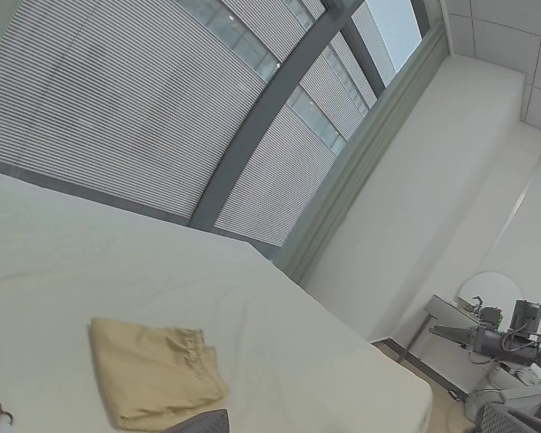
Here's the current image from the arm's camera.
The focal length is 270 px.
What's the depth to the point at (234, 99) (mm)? 1599 millimeters
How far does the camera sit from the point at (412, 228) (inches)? 80.4 inches
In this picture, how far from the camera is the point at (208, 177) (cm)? 172.8 centimeters
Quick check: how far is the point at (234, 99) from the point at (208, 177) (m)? 0.475 meters
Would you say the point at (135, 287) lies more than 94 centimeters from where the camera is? no
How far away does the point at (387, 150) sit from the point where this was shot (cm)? 233.9 centimeters
